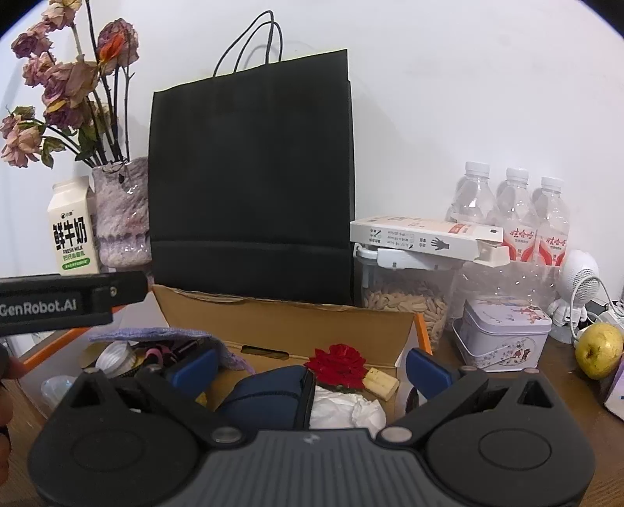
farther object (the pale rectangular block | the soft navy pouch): The pale rectangular block.
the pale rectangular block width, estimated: 0.9 in.
